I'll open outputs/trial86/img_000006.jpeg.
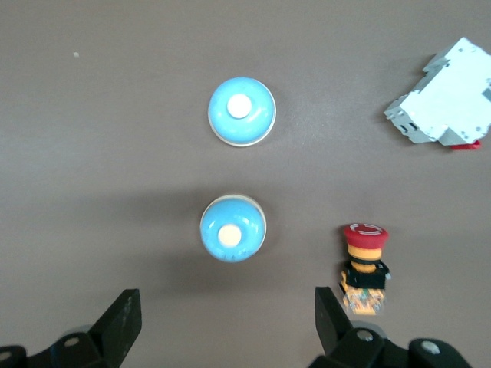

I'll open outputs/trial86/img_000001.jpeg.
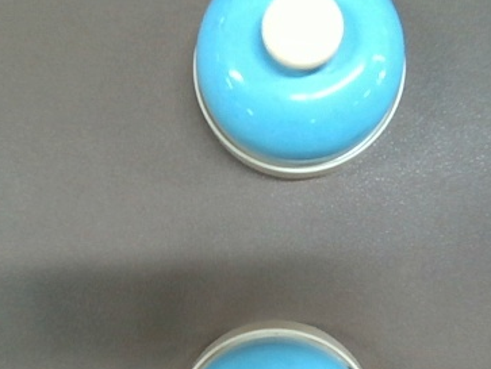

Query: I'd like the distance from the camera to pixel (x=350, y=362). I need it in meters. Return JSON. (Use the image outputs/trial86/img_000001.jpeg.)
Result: {"estimate_m": 0.155}
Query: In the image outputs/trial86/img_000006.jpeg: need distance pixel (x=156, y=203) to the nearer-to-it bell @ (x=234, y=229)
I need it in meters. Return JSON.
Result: {"estimate_m": 0.092}
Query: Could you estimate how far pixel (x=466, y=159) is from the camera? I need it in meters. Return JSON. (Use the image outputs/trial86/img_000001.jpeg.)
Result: {"estimate_m": 0.165}
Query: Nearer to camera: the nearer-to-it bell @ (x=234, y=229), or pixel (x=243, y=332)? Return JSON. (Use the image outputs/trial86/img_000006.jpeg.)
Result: {"estimate": "nearer-to-it bell @ (x=234, y=229)"}
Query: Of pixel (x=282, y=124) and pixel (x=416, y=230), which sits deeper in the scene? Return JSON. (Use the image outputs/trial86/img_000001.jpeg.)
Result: {"estimate": "pixel (x=416, y=230)"}
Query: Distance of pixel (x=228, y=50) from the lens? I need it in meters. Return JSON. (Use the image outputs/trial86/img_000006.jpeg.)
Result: {"estimate_m": 0.283}
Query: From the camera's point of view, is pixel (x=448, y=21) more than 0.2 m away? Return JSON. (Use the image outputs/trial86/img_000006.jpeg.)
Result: {"estimate": true}
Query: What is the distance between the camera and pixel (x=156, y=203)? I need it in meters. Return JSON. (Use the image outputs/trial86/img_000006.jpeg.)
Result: {"estimate_m": 0.300}
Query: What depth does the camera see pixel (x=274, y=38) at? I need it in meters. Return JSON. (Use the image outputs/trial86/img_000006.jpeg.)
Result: {"estimate_m": 0.280}
